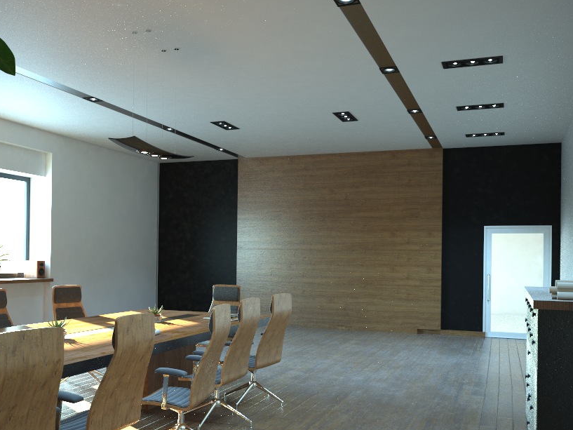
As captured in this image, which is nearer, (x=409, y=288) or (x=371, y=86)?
(x=371, y=86)

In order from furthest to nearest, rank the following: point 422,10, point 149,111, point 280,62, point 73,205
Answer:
point 73,205 > point 149,111 > point 280,62 > point 422,10

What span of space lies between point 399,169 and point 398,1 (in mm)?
7441

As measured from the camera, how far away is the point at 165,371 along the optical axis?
4.26m

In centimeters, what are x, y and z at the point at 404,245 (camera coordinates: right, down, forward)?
(238, 63, 1268)

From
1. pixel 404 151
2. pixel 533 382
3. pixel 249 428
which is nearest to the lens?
pixel 533 382

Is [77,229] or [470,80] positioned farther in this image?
[77,229]

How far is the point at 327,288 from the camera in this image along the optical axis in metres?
13.1

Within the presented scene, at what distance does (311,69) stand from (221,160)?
7005 millimetres

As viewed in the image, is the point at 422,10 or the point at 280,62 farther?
the point at 280,62

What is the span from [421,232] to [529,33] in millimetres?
6611

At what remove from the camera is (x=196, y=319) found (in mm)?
6657

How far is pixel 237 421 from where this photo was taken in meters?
5.48

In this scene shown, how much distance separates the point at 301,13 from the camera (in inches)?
229

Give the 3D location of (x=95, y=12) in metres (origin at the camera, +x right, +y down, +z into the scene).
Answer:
(-1.76, -1.86, 5.78)

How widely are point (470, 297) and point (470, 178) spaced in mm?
2329

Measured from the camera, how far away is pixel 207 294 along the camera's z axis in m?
14.2

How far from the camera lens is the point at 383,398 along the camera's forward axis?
6.56 m

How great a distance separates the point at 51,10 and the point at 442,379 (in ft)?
19.7

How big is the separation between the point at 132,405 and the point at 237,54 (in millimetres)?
4322

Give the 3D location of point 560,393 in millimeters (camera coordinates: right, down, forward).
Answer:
(1692, 1105, 3845)

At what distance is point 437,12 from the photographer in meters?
5.82

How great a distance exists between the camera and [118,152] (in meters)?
13.3
